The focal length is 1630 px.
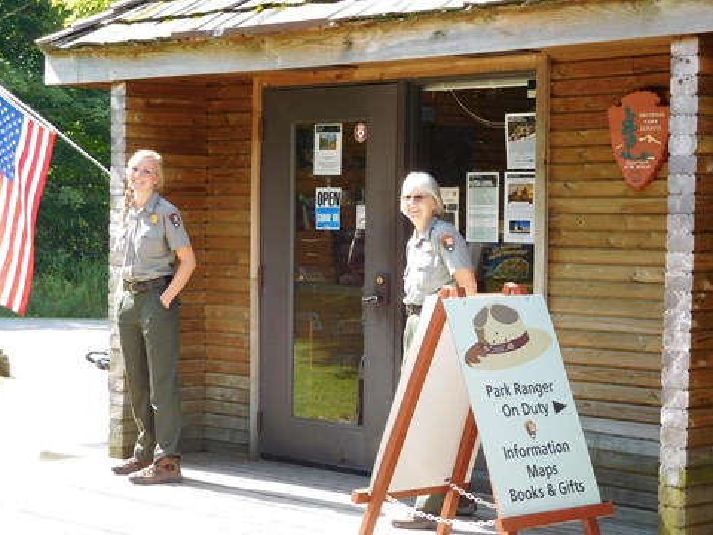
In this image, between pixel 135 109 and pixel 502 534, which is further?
pixel 135 109

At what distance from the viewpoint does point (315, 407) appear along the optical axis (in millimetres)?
9655

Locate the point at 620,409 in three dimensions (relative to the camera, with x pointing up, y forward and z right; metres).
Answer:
(-0.70, 8.05, 1.30)

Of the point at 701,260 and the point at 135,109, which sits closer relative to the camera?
the point at 701,260

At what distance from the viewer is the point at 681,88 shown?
6713 millimetres

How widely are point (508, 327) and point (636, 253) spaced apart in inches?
58.5

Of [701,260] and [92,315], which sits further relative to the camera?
[92,315]

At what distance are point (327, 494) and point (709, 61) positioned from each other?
3.37m

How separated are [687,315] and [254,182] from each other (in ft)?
12.4

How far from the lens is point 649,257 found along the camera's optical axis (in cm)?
787

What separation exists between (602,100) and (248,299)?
2.93 metres

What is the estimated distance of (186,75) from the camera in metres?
8.99

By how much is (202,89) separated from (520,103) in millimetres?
2492

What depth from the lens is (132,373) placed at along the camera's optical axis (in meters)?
9.15

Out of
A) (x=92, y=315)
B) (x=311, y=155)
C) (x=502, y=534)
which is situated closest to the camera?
(x=502, y=534)

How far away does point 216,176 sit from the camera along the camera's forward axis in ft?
33.5

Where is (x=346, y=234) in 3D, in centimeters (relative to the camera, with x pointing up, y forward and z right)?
(19, 938, -6)

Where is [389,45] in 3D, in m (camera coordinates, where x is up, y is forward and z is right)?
(1.06, 7.81, 0.16)

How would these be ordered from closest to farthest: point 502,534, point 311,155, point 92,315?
point 502,534
point 311,155
point 92,315

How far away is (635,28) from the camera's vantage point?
263 inches

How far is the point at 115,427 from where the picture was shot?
9.86 metres

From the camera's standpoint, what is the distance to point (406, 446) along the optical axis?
276 inches

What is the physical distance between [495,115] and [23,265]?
341 cm
